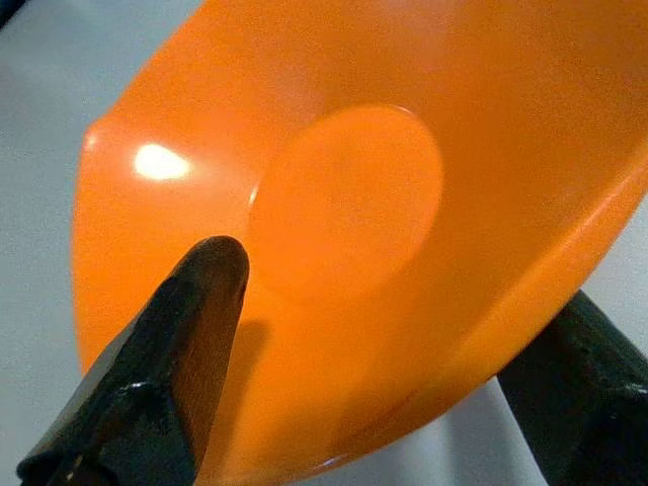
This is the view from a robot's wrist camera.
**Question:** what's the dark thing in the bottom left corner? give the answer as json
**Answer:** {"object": "gripper finger"}

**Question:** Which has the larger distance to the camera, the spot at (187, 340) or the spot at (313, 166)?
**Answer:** the spot at (313, 166)

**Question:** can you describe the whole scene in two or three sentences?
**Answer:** a glossy orange bowl fills most of the view, with a round flat area in its base and a bright reflection on one side. two dark gripper fingers come in from the lower left and lower right, one of them over the inside of the bowl. the background is a plain pale grey surface.

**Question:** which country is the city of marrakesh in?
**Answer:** marrakesh is in morocco.

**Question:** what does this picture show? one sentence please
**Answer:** it's a close-up of a shiny orange bowl between two dark gripper fingers, over a plain pale grey surface.

